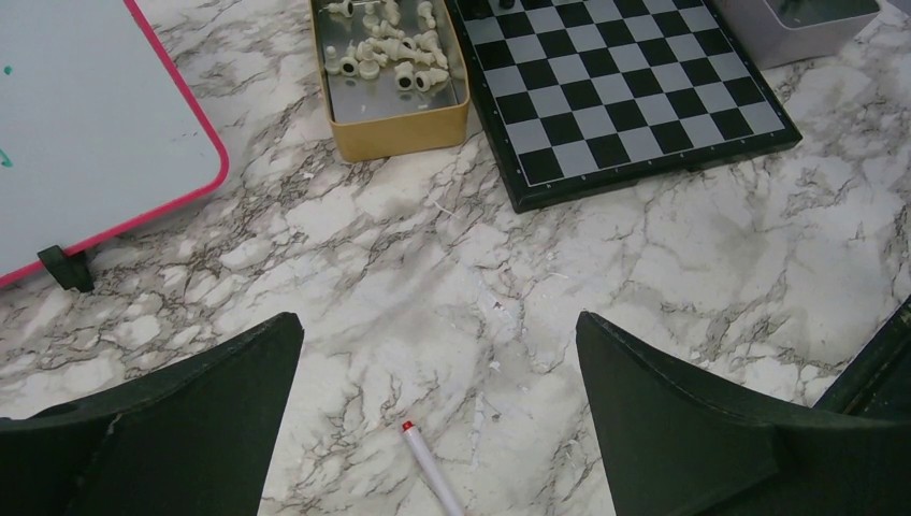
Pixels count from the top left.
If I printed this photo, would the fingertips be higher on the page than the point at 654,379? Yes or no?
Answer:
Yes.
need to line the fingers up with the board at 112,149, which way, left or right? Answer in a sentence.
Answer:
To reach the board at 112,149, the hand has to go left.
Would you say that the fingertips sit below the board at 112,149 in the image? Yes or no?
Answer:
Yes.
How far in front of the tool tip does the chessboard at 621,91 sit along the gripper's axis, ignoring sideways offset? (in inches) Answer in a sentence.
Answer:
Along where the gripper points, the separation between its tips and the chessboard at 621,91 is 12.4 in.
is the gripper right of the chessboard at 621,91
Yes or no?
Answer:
no
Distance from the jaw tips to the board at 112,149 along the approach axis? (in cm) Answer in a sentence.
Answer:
Along the tool axis, the board at 112,149 sits beyond the tool tip by 18.5 cm.
